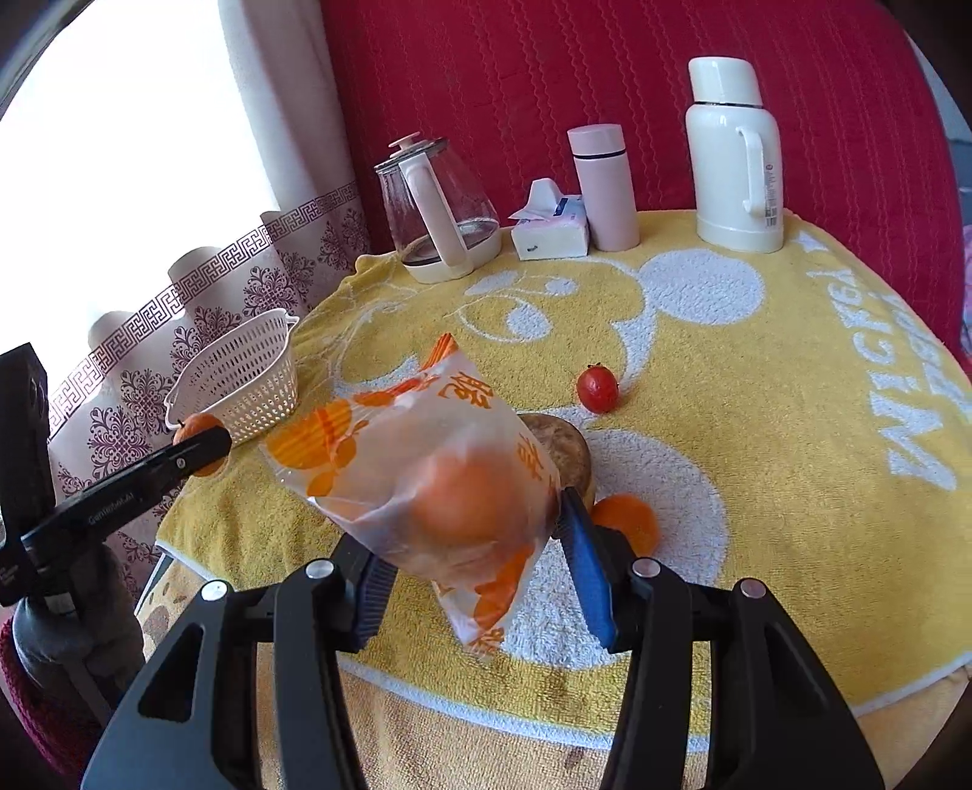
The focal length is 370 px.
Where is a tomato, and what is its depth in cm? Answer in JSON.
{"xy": [595, 385], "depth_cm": 22.8}
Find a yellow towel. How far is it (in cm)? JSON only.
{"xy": [791, 431], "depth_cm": 17.3}
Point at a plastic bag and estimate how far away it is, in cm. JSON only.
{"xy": [430, 470], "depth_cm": 8.7}
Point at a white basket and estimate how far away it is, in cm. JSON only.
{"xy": [248, 396], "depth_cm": 28.7}
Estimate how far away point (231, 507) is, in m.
0.260
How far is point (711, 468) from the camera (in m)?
0.181
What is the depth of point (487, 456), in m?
0.095
